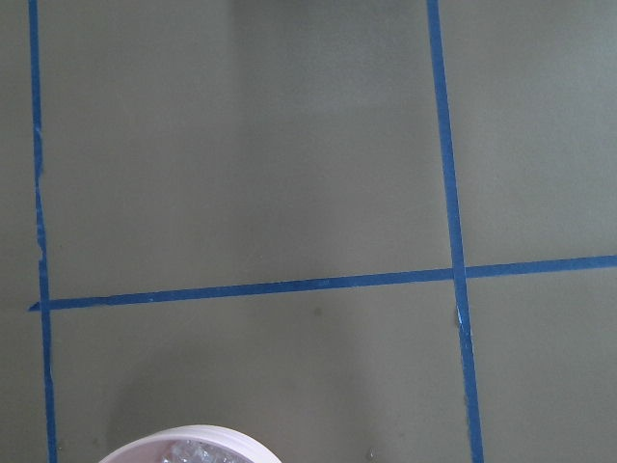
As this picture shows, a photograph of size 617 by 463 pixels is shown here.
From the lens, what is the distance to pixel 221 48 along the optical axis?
433 millimetres

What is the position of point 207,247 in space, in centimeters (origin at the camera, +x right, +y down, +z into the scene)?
(-9.8, 1.7, 42.7)

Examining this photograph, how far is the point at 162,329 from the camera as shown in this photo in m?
0.430

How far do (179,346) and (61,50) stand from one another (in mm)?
324

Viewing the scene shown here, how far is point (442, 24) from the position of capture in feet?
1.338

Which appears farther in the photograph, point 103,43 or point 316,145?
point 103,43

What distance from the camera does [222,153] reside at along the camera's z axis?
1.407 ft

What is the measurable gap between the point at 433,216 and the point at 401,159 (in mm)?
59

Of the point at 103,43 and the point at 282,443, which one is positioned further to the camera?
the point at 103,43

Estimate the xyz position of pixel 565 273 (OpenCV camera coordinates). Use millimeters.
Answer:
(221, 38, 385)

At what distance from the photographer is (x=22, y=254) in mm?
453

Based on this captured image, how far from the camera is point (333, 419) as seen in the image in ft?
1.328

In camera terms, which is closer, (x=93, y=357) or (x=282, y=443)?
(x=282, y=443)

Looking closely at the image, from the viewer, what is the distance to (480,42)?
0.403 m

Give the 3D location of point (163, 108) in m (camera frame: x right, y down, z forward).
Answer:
(-0.144, -0.120, 0.439)

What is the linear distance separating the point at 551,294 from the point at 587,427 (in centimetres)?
11.6

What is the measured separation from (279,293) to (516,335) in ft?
0.699

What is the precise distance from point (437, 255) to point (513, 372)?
12.0 cm

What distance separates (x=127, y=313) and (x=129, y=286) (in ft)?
0.086

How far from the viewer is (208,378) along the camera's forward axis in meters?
0.421

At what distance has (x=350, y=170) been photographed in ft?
1.354
